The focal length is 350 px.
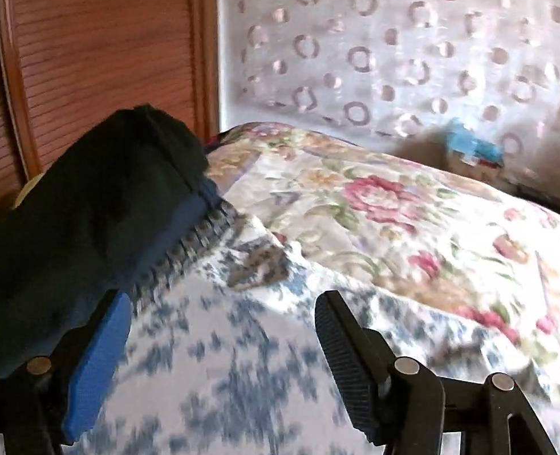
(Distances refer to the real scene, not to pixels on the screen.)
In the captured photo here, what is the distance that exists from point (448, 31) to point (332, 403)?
1.76 metres

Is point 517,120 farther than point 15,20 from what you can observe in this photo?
Yes

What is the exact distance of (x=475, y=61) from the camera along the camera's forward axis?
4.799 feet

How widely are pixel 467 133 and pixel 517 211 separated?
684 millimetres

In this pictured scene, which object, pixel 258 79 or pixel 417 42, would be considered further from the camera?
pixel 258 79

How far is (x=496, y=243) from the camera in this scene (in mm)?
934

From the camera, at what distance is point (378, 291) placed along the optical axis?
0.74 m

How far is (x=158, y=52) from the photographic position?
0.89 metres

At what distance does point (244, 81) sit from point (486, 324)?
5.990 ft

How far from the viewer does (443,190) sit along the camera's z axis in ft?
3.78

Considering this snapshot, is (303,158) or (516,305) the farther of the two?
(303,158)

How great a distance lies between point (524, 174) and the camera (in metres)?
1.56

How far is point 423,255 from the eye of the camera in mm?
873

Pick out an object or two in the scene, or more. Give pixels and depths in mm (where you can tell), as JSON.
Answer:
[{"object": "folded black garment", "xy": [89, 229]}, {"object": "rose-patterned quilt", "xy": [397, 218], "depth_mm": 996}]

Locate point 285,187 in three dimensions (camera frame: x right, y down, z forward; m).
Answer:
(0.017, -0.116, 1.069)

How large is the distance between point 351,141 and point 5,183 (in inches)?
67.72

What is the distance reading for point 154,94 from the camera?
93.8 cm

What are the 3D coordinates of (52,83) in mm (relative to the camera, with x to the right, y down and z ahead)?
(-470, -306, 614)
